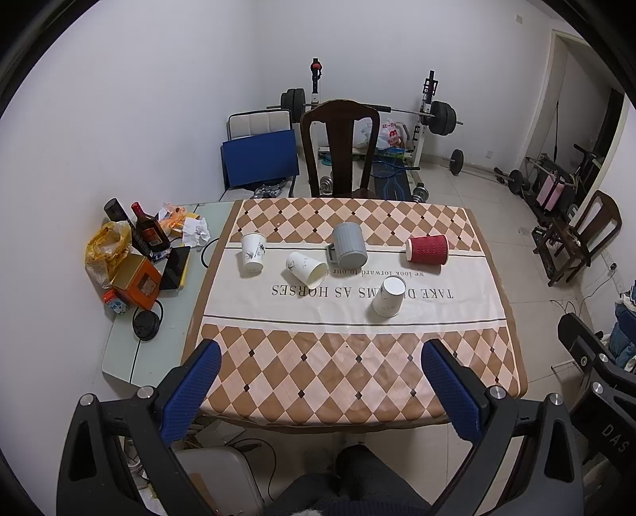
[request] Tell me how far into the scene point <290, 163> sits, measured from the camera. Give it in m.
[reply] 1.39
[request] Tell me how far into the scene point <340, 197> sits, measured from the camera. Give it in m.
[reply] 1.40
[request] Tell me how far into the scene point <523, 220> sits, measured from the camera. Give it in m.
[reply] 1.91
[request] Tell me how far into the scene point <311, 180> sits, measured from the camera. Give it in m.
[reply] 1.31
